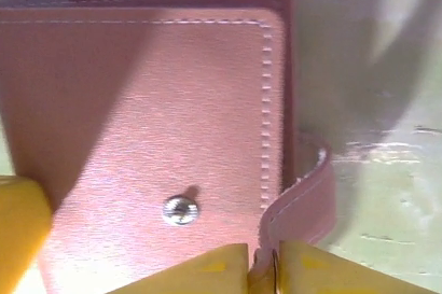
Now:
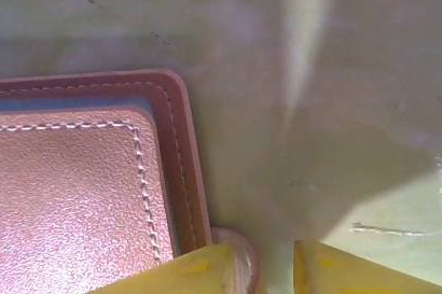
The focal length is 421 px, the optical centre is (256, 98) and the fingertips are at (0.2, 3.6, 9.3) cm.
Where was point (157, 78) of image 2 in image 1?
out of view
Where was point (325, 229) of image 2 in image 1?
[391, 132]
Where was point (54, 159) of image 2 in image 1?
[192, 51]
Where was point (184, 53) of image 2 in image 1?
out of view
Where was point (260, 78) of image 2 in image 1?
out of view
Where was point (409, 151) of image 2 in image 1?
out of view
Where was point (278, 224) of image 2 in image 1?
[353, 127]
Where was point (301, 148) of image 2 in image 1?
[382, 57]
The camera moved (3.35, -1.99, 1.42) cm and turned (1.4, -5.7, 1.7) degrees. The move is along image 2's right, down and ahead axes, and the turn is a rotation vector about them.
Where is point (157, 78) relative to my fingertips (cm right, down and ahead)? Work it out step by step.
In image 1: out of view, so can't triangulate
Estimated depth ≈ 8.7 cm
Right of the camera = (x − centre x) × depth / focal length = (157 − 256) × 8.7 / 421 = -2.0 cm
Down from the camera = (y − centre y) × depth / focal length = (78 − 98) × 8.7 / 421 = -0.4 cm
Offset = (right, down, depth) − fingertips = (-2.0, -0.4, 8.7) − (0.2, 3.6, 9.3) = (-2.2, -4.0, -0.6) cm
Between the fingers? no
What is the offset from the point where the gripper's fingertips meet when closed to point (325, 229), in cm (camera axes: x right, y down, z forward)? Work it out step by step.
In image 1: (391, 132)
Lens distortion: small
With the camera's turn undone = (391, 132) rotated by (-1.4, 5.7, -1.7) degrees = (440, 139)
Disparity in x = 440 − 325 = 115 px
Pixels from centre = 440 − 256 = 184 px
Depth = (focal length × move right − pixels from centre × move ahead) / disparity = (421 × 3.35 − 184 × 1.42) / 115 = (1410.35 − 261.28) / 115 = 1149.07 / 115 = 10.0 cm
Right of the camera = (x − centre x) × depth / focal length = (325 − 256) × 10.0 / 421 = 1.6 cm
Down from the camera = (y − centre y) × depth / focal length = (229 − 98) × 10.0 / 421 = 3.1 cm
Offset = (right, down, depth) − fingertips = (1.6, 3.1, 10.0) − (0.2, 3.6, 9.3) = (1.4, -0.5, 0.7) cm
Between the fingers? maybe
